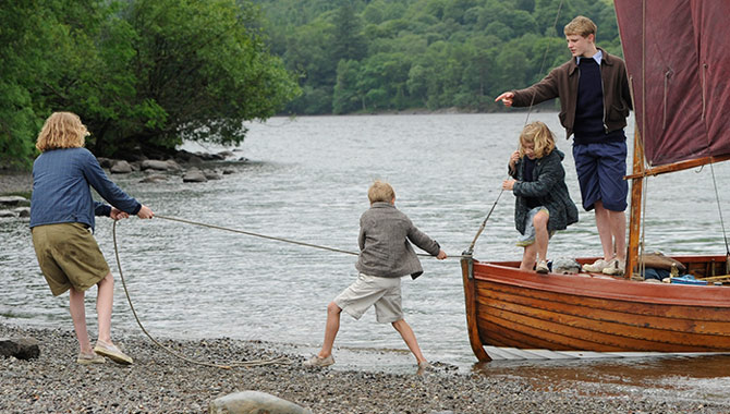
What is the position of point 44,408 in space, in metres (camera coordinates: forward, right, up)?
(7.16, -2.40, -1.50)

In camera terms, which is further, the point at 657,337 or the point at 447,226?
the point at 447,226

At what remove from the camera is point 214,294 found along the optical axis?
52.2ft

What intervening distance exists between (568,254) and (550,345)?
1031cm

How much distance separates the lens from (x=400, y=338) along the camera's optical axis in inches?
498

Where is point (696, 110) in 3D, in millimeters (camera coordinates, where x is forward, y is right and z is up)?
(10047, 3475, 1010)

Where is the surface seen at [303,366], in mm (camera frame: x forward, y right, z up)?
(10078, -647, -1677)

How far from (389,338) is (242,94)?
40243 mm

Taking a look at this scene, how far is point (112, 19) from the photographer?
1768 inches

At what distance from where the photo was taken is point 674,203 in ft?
105

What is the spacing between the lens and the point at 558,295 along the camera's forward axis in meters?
9.95

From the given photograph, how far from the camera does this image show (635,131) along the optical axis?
10.2 m

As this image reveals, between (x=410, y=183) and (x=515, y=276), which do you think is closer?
(x=515, y=276)

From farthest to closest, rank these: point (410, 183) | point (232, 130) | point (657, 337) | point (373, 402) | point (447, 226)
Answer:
point (232, 130) > point (410, 183) > point (447, 226) > point (657, 337) > point (373, 402)

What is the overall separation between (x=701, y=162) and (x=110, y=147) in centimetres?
4333

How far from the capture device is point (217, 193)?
3538cm

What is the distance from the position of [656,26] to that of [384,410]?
16.6ft

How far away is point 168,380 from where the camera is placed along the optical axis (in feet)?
28.4

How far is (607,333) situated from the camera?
1008cm

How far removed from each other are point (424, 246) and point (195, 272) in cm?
961

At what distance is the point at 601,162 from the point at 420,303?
533cm

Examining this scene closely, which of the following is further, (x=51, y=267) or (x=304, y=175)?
(x=304, y=175)

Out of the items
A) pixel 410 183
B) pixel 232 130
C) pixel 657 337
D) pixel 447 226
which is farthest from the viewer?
pixel 232 130
